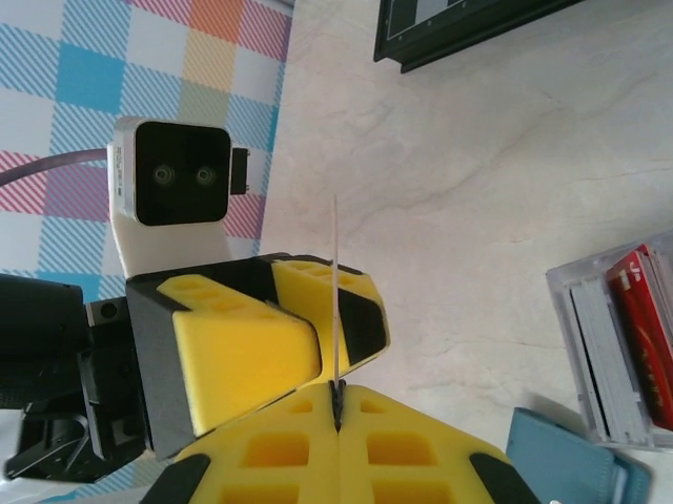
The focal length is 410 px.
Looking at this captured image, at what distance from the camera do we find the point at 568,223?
0.297m

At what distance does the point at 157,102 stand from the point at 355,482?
2.489 ft

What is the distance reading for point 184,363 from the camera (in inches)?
4.53

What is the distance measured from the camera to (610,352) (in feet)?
0.713

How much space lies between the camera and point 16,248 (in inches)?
24.23

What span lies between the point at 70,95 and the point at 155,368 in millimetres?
664

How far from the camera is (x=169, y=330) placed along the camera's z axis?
119 mm

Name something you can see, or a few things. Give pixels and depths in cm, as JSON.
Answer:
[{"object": "red cards", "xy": [638, 337], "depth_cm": 21.2}]

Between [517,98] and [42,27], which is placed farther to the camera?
[42,27]

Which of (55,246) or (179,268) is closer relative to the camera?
(179,268)

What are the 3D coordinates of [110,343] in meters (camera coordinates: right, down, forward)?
(-0.085, 0.035, 0.157)

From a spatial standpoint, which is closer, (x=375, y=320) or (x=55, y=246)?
(x=375, y=320)

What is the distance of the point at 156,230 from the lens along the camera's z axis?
0.170m

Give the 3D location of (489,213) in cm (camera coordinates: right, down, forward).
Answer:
(13.6, -3.4, 35.4)

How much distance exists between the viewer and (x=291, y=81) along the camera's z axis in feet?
2.321

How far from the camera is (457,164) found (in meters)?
0.386

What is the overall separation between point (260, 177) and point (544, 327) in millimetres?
616

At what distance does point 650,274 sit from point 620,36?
179 mm
